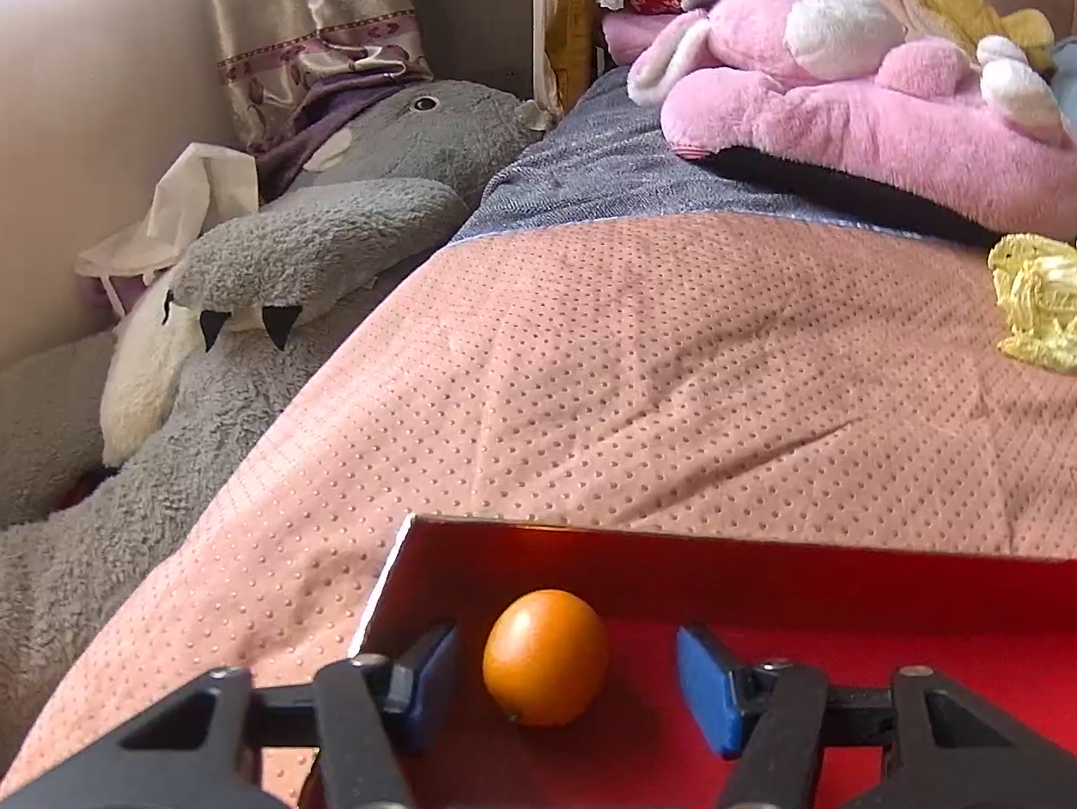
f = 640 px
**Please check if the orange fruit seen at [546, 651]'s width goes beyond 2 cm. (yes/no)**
Yes

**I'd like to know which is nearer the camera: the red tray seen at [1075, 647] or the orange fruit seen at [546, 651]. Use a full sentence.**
In the comparison between the red tray seen at [1075, 647] and the orange fruit seen at [546, 651], the closer to the camera is the orange fruit.

